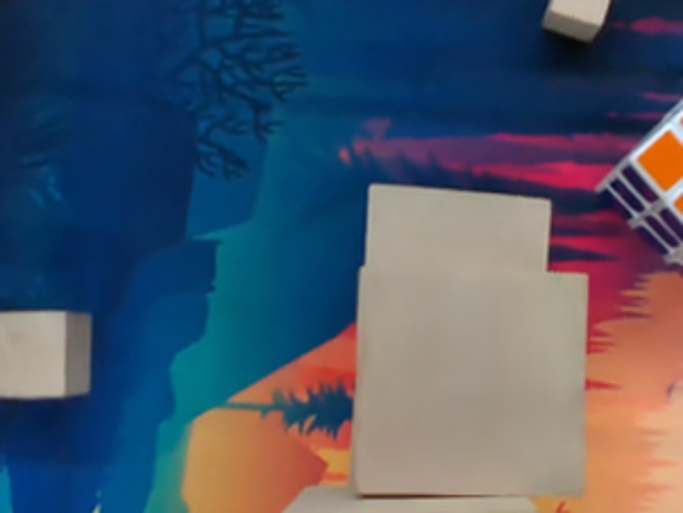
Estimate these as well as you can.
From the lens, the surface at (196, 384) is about 38.3 centimeters away.
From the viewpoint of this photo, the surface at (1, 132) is 39.4 centimeters away.
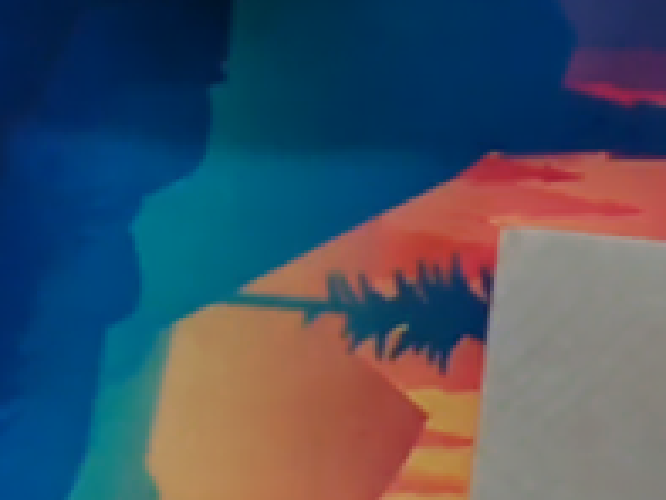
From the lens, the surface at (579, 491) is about 24.1 centimeters away.
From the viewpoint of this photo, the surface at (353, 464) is 30.4 centimeters away.
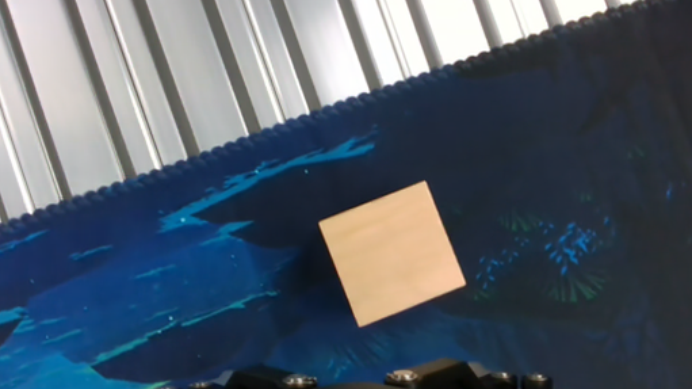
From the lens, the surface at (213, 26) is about 38.6 centimeters away.
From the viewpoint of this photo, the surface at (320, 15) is 38.8 centimeters away.
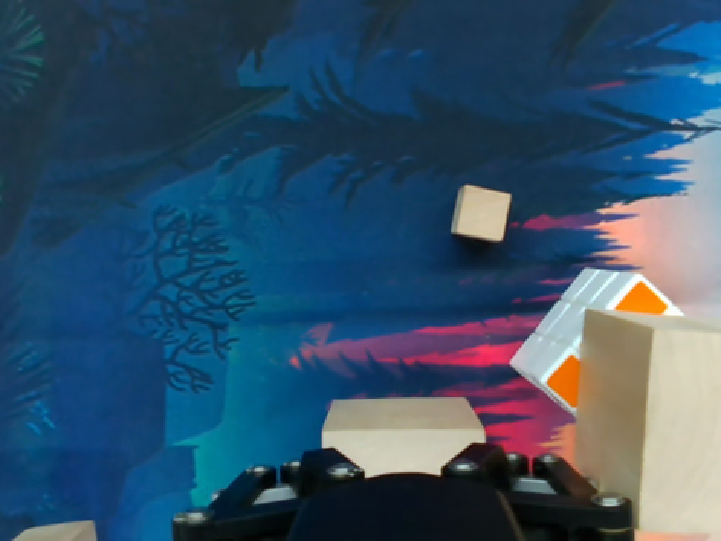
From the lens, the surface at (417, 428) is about 25.0 centimeters away.
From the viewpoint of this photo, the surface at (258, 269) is 30.4 centimeters away.
